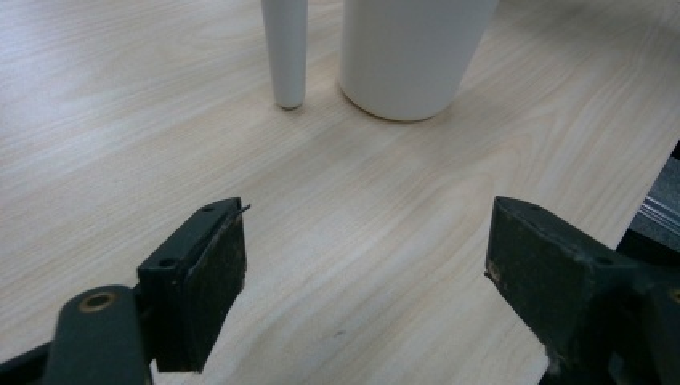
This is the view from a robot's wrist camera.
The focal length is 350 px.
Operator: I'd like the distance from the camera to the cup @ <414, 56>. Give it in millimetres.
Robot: 161mm
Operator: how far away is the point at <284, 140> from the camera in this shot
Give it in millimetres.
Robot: 177mm
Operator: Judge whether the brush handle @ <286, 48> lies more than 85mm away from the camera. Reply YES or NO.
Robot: YES
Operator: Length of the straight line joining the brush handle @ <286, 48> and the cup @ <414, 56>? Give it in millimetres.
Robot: 59mm
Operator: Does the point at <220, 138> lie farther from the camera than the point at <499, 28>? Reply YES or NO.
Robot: NO
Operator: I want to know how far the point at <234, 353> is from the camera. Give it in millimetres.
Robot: 113mm
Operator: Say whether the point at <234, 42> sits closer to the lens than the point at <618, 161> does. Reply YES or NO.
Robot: NO
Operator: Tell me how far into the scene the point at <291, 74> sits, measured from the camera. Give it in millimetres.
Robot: 171mm
